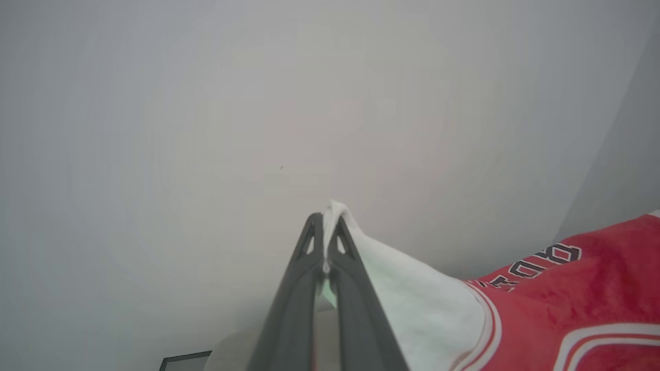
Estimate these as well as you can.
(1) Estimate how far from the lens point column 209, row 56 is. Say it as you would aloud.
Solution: three hundred seventy millimetres
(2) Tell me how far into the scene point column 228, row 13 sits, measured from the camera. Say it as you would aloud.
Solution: three hundred fifty-four millimetres
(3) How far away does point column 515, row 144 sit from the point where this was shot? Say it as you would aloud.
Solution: five hundred thirteen millimetres
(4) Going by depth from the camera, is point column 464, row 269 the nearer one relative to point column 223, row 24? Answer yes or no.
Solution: no
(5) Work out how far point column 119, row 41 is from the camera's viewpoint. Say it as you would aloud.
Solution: three hundred forty-six millimetres
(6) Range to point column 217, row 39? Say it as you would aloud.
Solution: three hundred sixty-three millimetres
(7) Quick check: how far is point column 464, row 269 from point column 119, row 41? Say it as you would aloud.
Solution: nine hundred twenty millimetres
